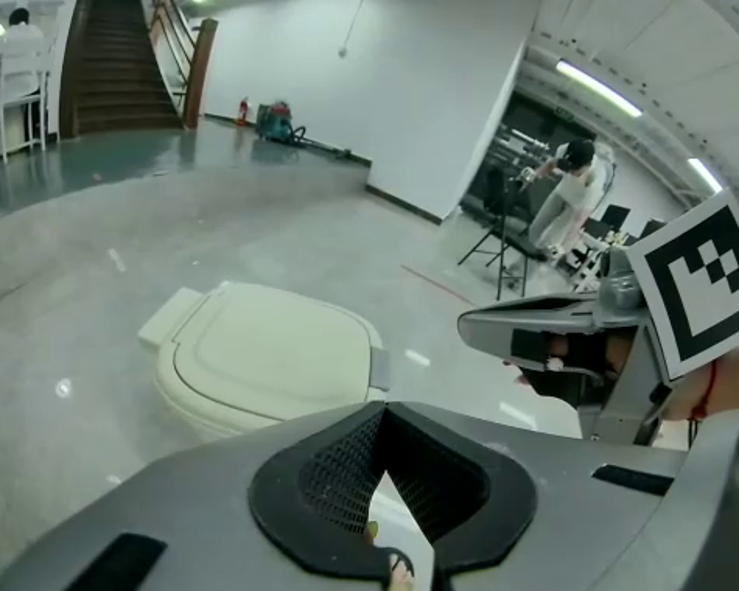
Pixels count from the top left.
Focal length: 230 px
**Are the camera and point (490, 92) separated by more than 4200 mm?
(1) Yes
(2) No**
2

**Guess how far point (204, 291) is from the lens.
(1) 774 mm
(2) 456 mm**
1

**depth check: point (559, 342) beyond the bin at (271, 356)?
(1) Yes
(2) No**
2

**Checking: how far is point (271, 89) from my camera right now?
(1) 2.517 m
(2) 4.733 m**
1

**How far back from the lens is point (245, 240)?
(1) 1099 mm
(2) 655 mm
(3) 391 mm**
1

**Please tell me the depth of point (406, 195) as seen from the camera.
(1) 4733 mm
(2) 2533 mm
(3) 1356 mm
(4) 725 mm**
2

